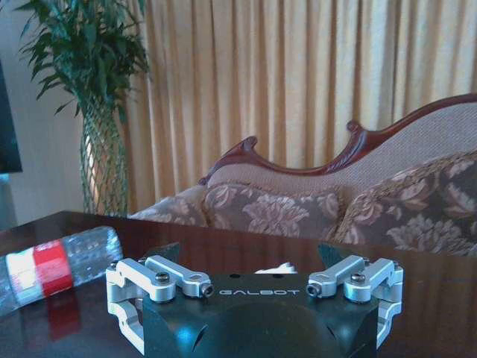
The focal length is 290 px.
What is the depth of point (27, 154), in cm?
229.2
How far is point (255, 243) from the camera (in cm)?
47.0
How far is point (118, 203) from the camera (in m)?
2.070
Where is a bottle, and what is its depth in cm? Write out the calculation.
Location: (53, 268)
Endpoints: (46, 243), (64, 289)
Apparent size = √((64 − 46)² + (289 − 243)²) = 49 px
Physical size ≈ 5.9 cm
Distance = focal length × physical size ÷ apparent size = 290 × 5.9 ÷ 49 = 34.9 cm
